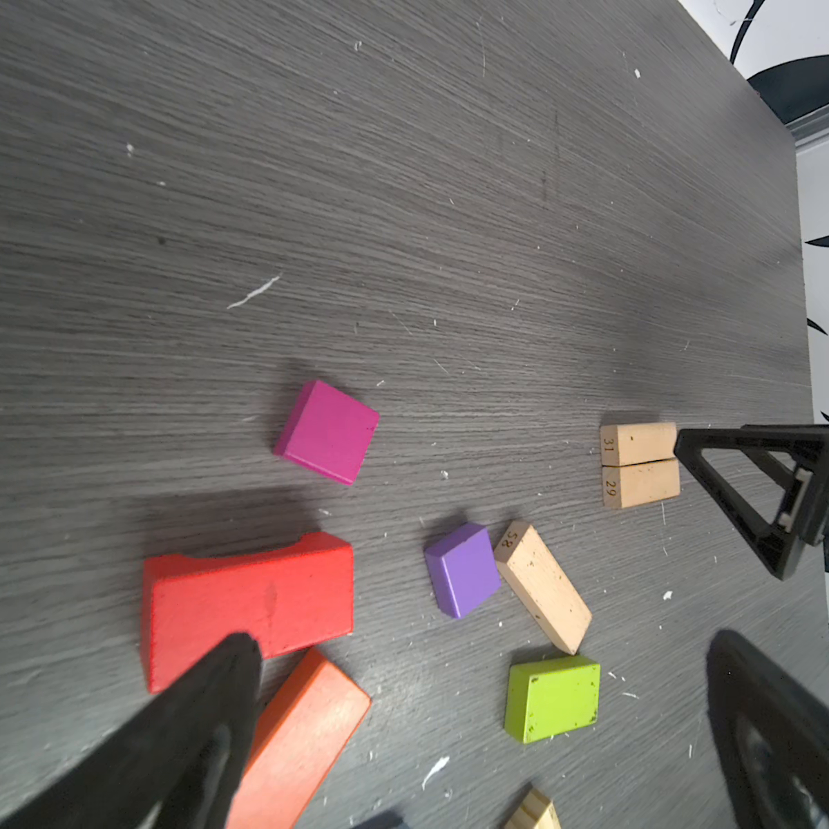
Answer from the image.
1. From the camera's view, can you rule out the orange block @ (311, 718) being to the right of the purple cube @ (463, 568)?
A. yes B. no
A
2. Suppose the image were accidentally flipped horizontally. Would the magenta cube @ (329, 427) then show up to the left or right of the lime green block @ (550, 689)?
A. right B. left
A
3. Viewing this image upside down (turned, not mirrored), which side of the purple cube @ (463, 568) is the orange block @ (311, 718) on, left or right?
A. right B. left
A
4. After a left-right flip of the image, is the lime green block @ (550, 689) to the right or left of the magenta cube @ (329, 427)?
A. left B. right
A
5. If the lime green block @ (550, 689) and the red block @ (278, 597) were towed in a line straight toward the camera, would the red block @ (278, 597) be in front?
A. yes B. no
A
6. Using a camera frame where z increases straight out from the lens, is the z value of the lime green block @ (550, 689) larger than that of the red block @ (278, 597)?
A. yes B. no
A
